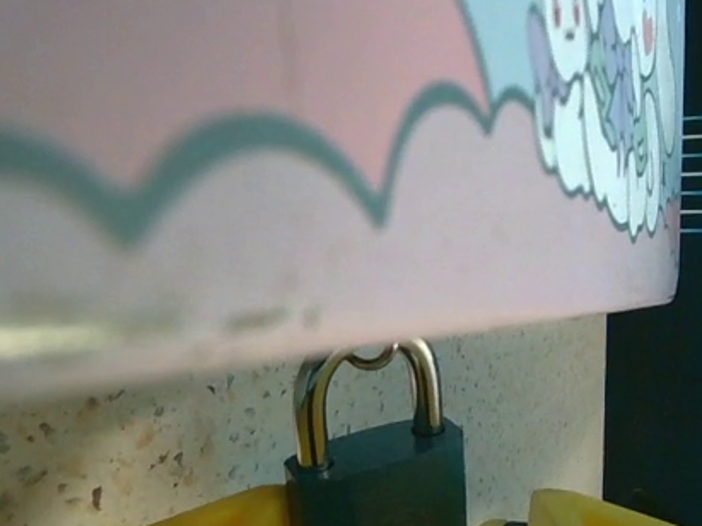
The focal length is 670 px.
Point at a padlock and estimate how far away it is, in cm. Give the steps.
Pixel: (378, 496)
Opposite edges: (287, 500), (465, 480)
Apparent size = √((465 - 287)² + (500 - 480)²) = 179 px
Physical size ≈ 2.4 cm
Distance = focal length × physical size / apparent size = 670 × 2.4 / 179 = 9.0 cm
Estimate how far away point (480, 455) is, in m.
0.278
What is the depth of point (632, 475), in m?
0.657
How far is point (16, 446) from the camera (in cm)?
9.1
